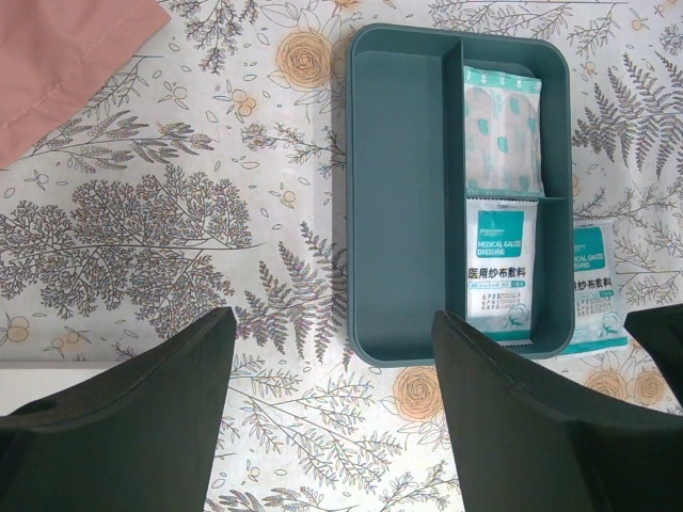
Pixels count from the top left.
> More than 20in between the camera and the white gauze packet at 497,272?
no
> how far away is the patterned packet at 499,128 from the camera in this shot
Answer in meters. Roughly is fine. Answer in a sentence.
In this image, the depth of the patterned packet at 499,128 is roughly 0.32m.
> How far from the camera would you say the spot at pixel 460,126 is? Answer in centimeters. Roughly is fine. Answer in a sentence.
The estimated depth of the spot at pixel 460,126 from the camera is 31cm.
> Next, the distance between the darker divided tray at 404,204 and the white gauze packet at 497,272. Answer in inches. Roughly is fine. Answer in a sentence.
The straight-line distance between the darker divided tray at 404,204 and the white gauze packet at 497,272 is 3in.
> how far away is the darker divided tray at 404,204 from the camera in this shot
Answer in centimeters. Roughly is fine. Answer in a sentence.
In camera coordinates, the darker divided tray at 404,204 has a depth of 32cm.
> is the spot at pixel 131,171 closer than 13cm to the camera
no
